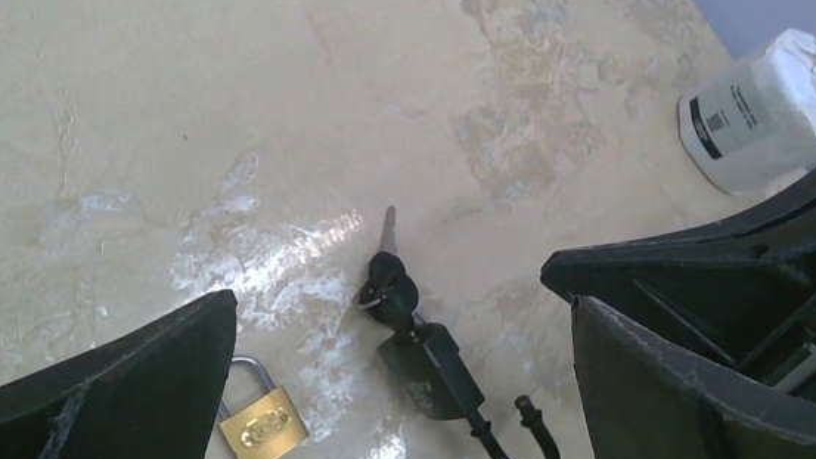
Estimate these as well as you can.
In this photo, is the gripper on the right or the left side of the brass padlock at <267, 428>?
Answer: Right
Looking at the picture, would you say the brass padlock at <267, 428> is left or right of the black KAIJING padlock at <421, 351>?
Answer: Left
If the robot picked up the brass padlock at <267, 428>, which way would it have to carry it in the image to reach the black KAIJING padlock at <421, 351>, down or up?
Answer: Up
